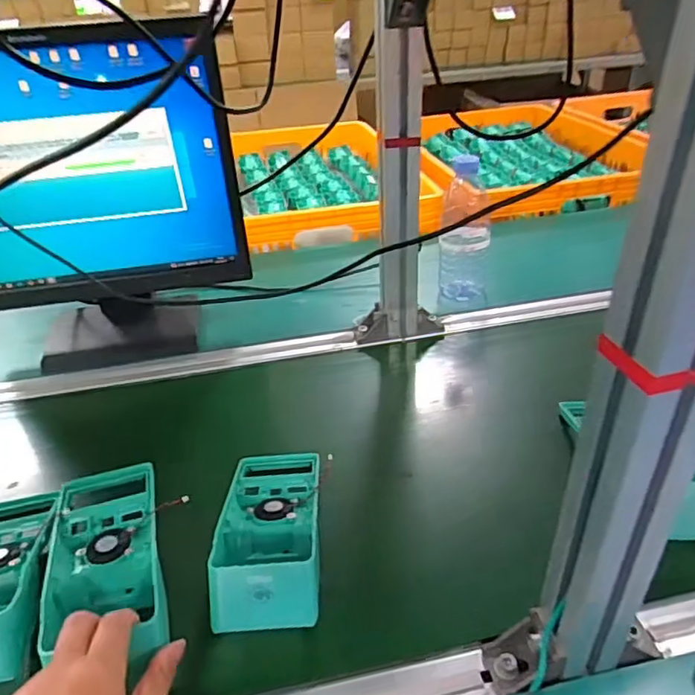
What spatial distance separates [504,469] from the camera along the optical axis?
1.102 meters

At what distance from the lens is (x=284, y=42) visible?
8.218 ft

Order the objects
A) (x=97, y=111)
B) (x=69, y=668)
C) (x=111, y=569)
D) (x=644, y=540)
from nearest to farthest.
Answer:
1. (x=644, y=540)
2. (x=69, y=668)
3. (x=111, y=569)
4. (x=97, y=111)

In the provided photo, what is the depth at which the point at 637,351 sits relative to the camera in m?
0.250

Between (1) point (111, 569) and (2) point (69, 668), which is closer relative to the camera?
(2) point (69, 668)

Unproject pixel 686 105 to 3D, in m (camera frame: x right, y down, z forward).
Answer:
(0.119, -0.085, 0.202)

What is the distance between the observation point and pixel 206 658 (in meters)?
0.419

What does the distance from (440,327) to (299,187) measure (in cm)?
73.9

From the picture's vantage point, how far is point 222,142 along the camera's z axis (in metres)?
0.679

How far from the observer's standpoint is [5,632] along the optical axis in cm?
40.3

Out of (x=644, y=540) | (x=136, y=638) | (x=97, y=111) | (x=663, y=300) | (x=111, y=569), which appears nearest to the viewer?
(x=663, y=300)

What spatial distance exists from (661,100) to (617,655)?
1.145 ft

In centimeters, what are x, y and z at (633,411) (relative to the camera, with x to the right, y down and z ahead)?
(13.0, 2.9, 26.0)

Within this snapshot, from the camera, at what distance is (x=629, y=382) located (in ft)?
0.854

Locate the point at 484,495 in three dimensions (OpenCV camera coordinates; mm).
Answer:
(270, 292, 1137)

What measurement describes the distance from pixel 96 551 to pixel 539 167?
1227mm

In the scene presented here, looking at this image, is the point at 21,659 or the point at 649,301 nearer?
the point at 649,301

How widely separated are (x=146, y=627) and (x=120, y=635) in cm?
2.5

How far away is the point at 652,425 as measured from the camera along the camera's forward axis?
0.852ft

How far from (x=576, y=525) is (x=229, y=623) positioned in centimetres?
25.2

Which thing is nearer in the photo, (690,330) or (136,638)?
(690,330)

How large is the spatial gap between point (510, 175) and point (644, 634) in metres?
1.148

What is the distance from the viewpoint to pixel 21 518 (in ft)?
1.700
